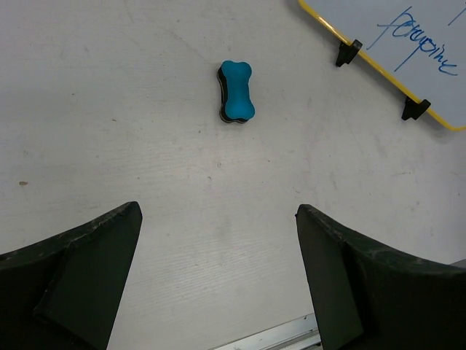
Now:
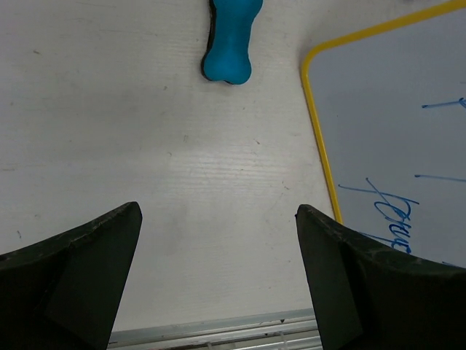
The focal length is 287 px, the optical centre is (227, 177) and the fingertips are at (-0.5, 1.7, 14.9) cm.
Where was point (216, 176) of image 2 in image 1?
[245, 189]
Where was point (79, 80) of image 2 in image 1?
[142, 134]
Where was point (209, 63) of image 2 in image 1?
[227, 108]
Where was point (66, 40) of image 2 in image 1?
[133, 110]
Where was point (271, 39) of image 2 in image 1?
[260, 93]
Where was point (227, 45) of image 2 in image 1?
[236, 97]
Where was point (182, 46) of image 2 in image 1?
[206, 105]
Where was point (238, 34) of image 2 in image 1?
[242, 89]
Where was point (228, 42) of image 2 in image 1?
[237, 95]
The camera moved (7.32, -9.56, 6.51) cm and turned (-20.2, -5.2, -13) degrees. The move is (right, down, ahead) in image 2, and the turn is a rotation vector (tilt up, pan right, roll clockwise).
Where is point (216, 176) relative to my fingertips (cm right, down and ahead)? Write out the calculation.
Same point in image 1: (245, 189)
Lens distortion: small
With the camera's turn undone = (245, 189) rotated by (20.2, 5.2, 13) degrees = (282, 92)
Disparity in y = 92 - 176 = -84 px
Pixels from centre = 92 - 177 = -85 px
Depth = (focal length * move down - pixels from centre * move ahead) / disparity = (287 * (-9.56) - (-85) * 6.51) / (-84) = (-2743.72 - (-553.35)) / (-84) = -2190.37 / (-84) = 26.1 cm
Right of the camera = (x - centre x) * depth / focal length = (216 - 227) * 26.1 / 287 = -1.0 cm
Down from the camera = (y - centre y) * depth / focal length = (176 - 177) * 26.1 / 287 = -0.1 cm
Offset = (right, down, depth) - fingertips = (-1.0, -0.1, 26.1) - (-0.5, 1.7, 14.9) = (-0.5, -1.8, 11.2) cm
If I closed now, would that point be between the fingertips? no
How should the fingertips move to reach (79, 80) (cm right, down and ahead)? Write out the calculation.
Same point in image 1: (142, 134)
Lens distortion: small
With the camera's turn undone = (142, 134) rotated by (20.2, 5.2, 13) degrees = (186, 5)
Disparity in x = 186 - 79 = 107 px
Pixels from centre = 186 - 227 = -41 px
Depth = (focal length * move right - pixels from centre * move ahead) / disparity = (287 * 7.32 - (-41) * 6.51) / 107 = (2100.84 - (-266.91)) / 107 = 2367.75 / 107 = 22.1 cm
Right of the camera ~ -11.5 cm
Down from the camera ~ -7.6 cm
Offset = (right, down, depth) - fingertips = (-11.5, -7.6, 22.1) - (-0.5, 1.7, 14.9) = (-11.0, -9.3, 7.2) cm
If I closed now, would that point be between the fingertips? no
